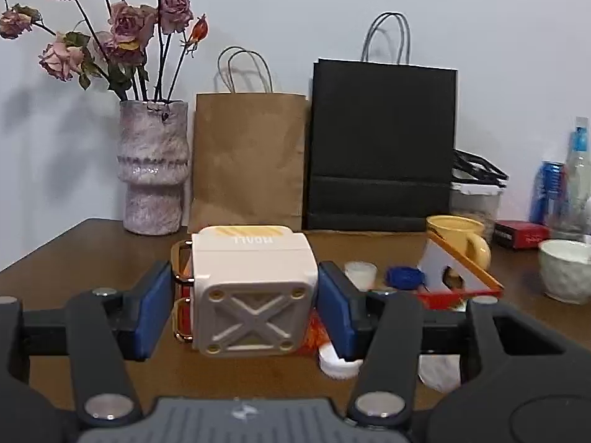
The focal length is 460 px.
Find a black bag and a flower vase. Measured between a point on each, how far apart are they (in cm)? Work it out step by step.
Black bag: pixel (381, 142), depth ≈ 76.8 cm
Flower vase: pixel (154, 148), depth ≈ 79.0 cm
Gap in the image plane ≈ 39.0 cm
Depth gap = 79.0 − 76.8 = 2.2 cm
Distance = √(gap in the image plane² + depth gap²) = √(39.0² + 2.2²) = 39.1 cm
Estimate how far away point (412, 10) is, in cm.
84.5
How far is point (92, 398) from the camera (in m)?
0.061
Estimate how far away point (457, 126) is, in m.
0.862
